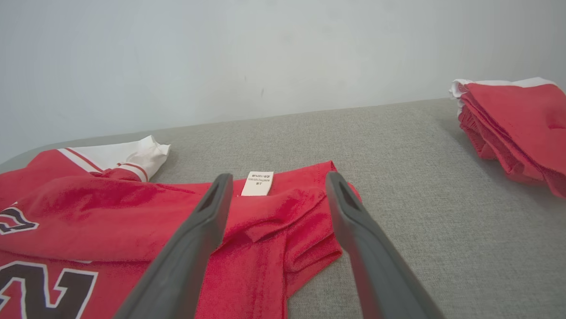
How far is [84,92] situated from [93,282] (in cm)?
61.1

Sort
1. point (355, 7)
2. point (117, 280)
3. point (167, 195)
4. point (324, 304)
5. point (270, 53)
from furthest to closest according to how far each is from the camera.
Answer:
point (270, 53) > point (355, 7) > point (167, 195) > point (117, 280) > point (324, 304)

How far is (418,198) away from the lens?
0.651 feet

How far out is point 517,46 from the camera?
435 millimetres

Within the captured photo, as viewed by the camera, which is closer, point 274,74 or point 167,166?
point 167,166

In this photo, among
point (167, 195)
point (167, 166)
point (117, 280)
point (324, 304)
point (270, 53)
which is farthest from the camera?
point (270, 53)

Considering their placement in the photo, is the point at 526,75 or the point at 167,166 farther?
the point at 526,75

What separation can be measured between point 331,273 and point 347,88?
44.5 cm

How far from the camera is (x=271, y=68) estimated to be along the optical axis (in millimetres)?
514

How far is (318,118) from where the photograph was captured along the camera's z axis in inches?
14.66

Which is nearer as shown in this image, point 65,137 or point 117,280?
point 117,280

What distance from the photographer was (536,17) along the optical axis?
406 millimetres

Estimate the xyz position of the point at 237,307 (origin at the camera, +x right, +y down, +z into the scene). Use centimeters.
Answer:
(-2.8, 9.0, 13.5)

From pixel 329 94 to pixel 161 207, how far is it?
0.427m

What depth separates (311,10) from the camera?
45.2 cm

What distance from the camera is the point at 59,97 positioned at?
60.3 cm

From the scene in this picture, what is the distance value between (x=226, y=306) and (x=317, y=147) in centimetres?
20.1

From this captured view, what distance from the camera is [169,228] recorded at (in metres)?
0.187

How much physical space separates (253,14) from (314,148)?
0.336 meters

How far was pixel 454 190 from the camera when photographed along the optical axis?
20.0 cm

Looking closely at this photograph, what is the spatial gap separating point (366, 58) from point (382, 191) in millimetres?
370

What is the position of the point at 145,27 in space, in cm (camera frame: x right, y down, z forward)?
(-28.9, -27.8, 49.6)

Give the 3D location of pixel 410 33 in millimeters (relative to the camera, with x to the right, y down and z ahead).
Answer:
(247, -244, 451)
